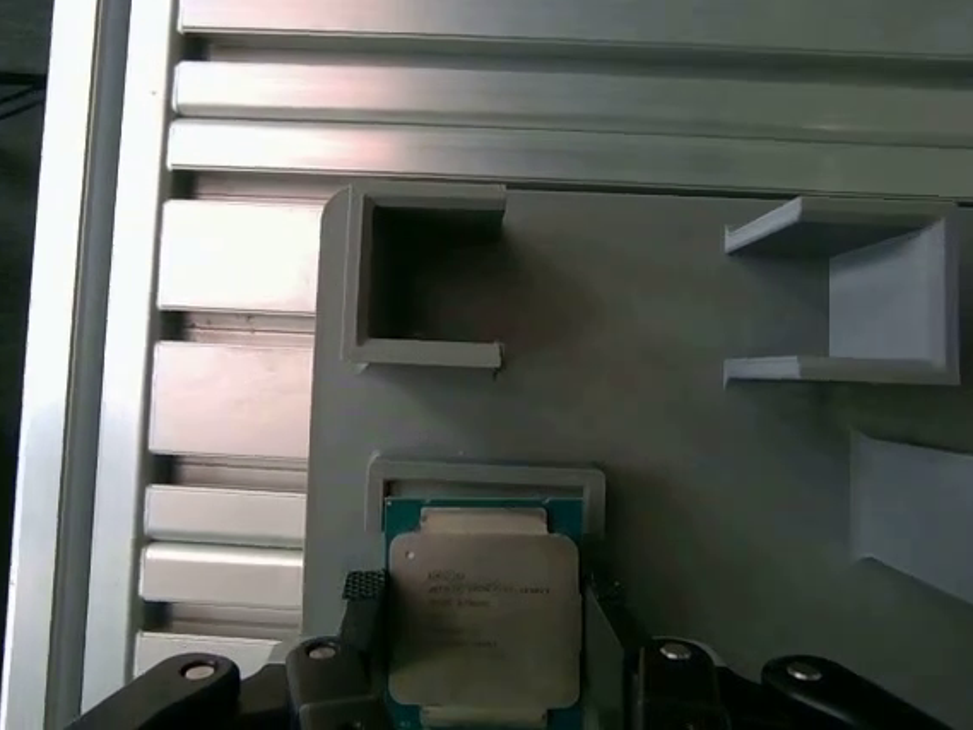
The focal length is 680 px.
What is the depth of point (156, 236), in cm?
19.1
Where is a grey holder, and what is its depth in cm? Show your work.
Pixel: (884, 252)
Opposite edges: (842, 199), (842, 380)
Size in pixels = 380 - 199 = 181 px
Actual size ≈ 3.8 cm
Depth = focal length * actual size / size in pixels = 680 * 3.8 / 181 = 14.3 cm
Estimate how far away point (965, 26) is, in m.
0.187
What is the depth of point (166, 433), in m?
0.187
